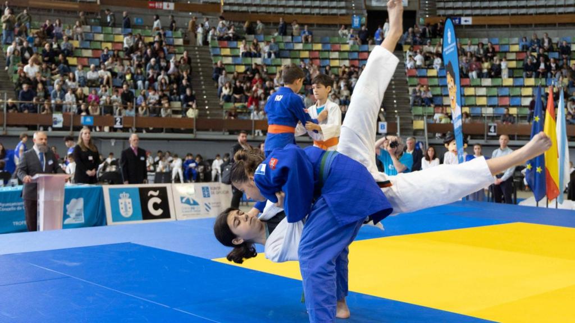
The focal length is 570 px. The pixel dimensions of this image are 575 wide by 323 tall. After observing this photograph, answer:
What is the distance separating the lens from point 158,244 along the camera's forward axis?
5844 mm

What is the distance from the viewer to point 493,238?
6.40 meters

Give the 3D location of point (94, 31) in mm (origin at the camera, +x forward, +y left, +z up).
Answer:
(21641, 7385, 4984)

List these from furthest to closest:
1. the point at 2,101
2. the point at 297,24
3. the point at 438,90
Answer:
the point at 297,24 → the point at 438,90 → the point at 2,101

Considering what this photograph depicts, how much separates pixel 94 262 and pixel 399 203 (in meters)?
2.78

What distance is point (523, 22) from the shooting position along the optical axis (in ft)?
83.9

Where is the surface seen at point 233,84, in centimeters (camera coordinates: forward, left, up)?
(2011, 192, 272)

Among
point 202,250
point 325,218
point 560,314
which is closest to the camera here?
point 325,218

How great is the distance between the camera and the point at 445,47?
8.72m

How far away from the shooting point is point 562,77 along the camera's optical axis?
66.4ft

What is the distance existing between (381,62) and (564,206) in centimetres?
901

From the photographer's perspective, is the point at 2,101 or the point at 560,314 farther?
the point at 2,101

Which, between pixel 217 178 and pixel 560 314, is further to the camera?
pixel 217 178

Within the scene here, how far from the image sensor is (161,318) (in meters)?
3.13

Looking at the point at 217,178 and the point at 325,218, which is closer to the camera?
the point at 325,218

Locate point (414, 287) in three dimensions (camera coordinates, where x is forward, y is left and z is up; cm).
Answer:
(405, -91, -91)

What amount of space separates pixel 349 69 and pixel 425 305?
1822cm

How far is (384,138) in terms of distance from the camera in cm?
562

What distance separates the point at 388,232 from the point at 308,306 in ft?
13.7

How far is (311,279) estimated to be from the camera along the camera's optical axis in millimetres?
2764

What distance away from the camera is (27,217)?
8.04 metres

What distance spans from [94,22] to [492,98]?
15.8 m

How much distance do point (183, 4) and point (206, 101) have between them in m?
7.93
